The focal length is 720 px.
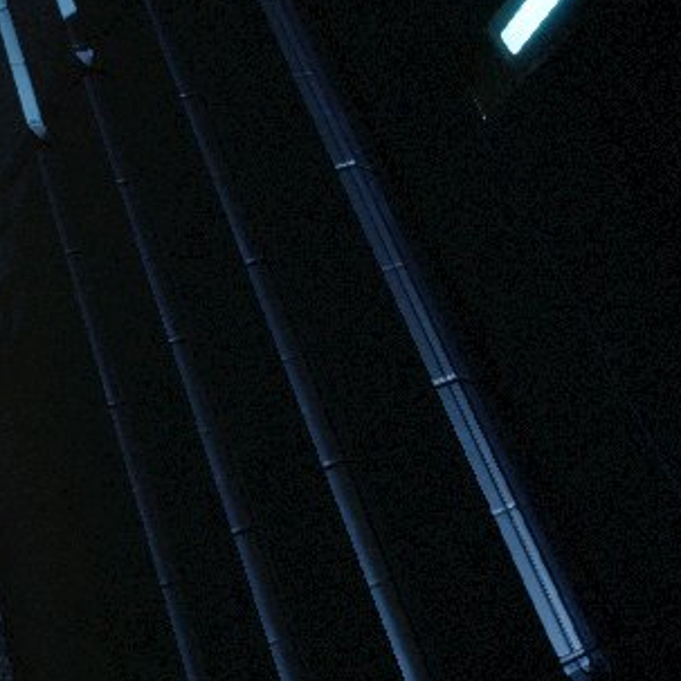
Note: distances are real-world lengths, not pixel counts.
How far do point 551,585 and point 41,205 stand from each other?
5.70 meters

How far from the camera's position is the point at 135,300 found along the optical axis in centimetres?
583

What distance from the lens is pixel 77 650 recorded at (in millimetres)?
6454

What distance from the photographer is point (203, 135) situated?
5.45m

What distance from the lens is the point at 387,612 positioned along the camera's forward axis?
3.88 metres

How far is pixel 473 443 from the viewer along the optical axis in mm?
3609

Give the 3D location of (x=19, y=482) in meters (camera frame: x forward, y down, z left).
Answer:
(7.42, 1.42, 3.04)

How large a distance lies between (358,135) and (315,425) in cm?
185

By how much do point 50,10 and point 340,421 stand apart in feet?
16.7

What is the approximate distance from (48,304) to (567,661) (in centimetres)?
541

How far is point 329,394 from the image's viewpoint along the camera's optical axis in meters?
4.41

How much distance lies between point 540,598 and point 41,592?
535cm

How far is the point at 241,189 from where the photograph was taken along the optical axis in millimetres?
5271

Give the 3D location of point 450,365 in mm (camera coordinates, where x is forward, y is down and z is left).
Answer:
(3823, 146, -613)

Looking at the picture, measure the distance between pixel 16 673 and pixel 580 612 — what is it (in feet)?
19.9

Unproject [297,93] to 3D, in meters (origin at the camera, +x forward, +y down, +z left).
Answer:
(4.73, -1.51, 0.22)

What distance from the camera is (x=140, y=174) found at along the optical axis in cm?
592

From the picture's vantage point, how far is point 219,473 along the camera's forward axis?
16.4ft
